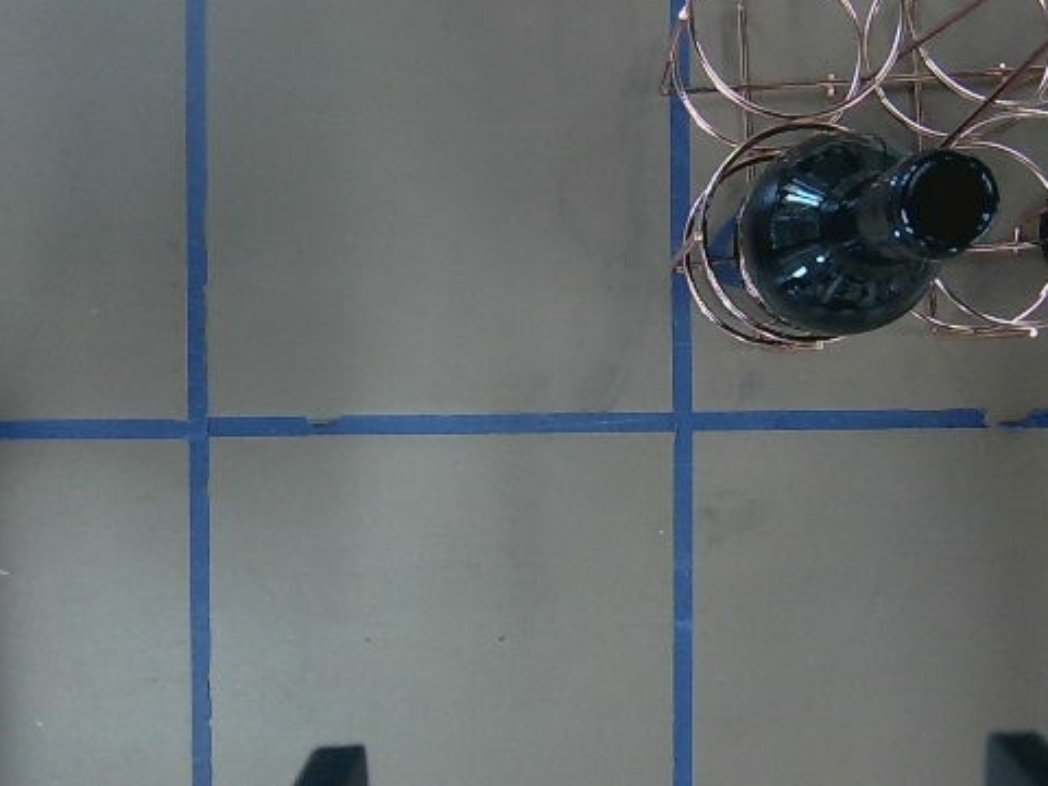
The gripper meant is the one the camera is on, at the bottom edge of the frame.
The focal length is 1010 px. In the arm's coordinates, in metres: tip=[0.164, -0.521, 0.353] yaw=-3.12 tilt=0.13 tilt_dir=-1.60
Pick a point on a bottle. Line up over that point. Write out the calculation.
Bottle: at (867, 199)
Going straight down, the gripper lands at: (617, 531)
Error right in the picture: about 0.068 m
Error up in the picture: about 0.117 m
Picture right, in the arm's axes = (cos(yaw), sin(yaw)) = (cos(-3.12), sin(-3.12)) = (-1.000, -0.022)
Picture up, in the arm's axes = (-sin(yaw), cos(yaw)) = (0.022, -1.000)
Move = error right * picture right + error up * picture up = 0.068 * (-1.000, -0.022) + 0.117 * (0.022, -1.000) = (-0.065, -0.118) m
New position = tip + move = (0.164, -0.521) + (-0.065, -0.118) = (0.099, -0.639) m
Distance to move = sqrt((-0.065)^2 + (-0.118)^2) = 0.135 m
Already lined up (within 0.02 m)? 0.135 >= 0.02, so no
